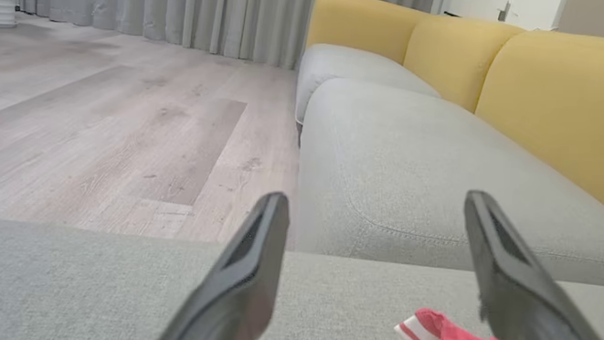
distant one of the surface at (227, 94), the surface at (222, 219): The surface at (227, 94)
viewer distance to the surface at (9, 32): 9.0 feet
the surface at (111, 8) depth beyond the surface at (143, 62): 2.4 feet
